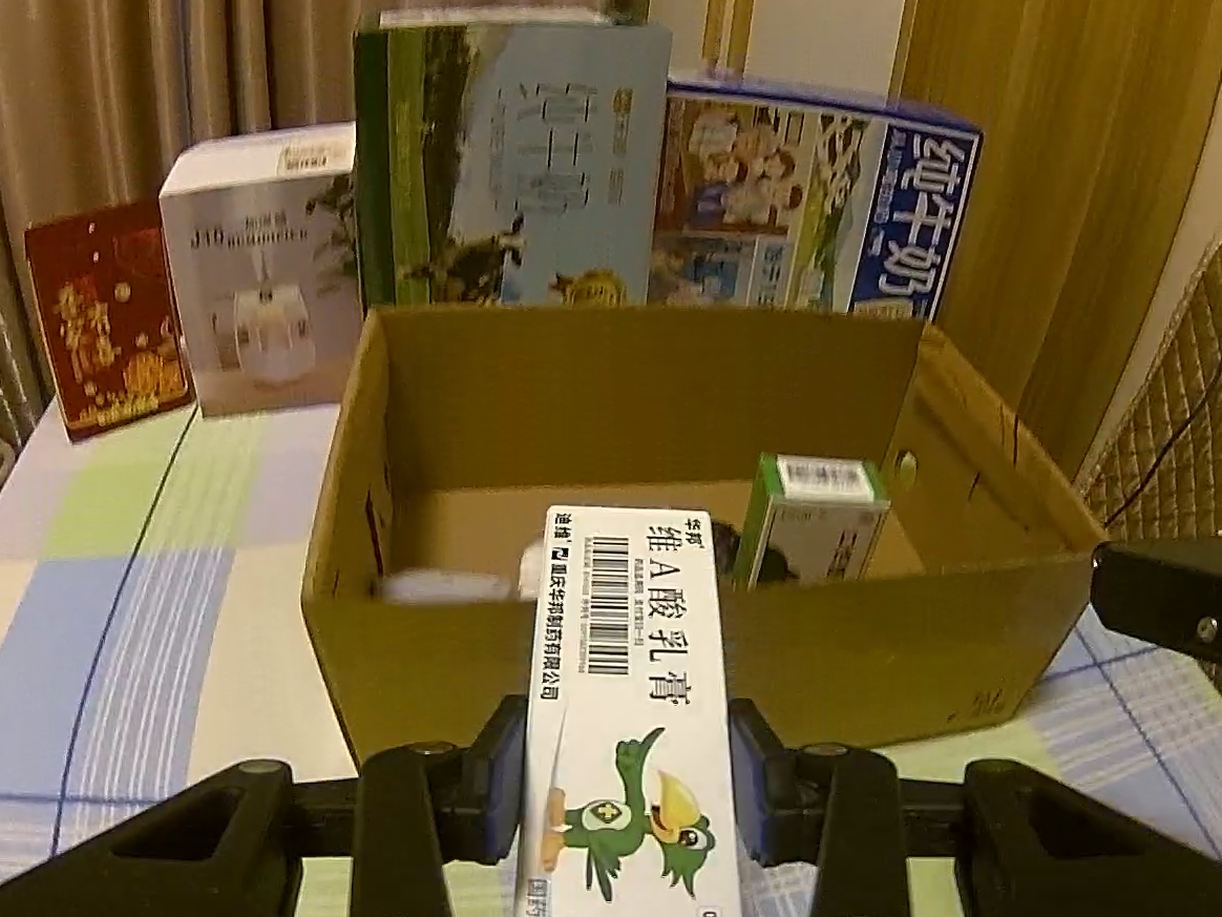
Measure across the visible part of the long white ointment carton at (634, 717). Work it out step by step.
Physical span ≈ 3.6 cm
Opposite edges: (528, 714), (728, 721)
Apparent span = sqrt((728 - 528)^2 + (721 - 714)^2) = 200 px
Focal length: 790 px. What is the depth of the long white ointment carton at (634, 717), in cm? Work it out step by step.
Depth = focal length * physical span / apparent span = 790 * 3.6 / 200 = 14.2 cm
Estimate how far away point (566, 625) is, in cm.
15.3
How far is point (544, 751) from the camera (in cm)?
13.3
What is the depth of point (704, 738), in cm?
13.6
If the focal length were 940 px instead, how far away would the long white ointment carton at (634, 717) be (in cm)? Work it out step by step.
Depth = focal length * physical span / apparent span = 940 * 3.6 / 200 = 16.9 cm
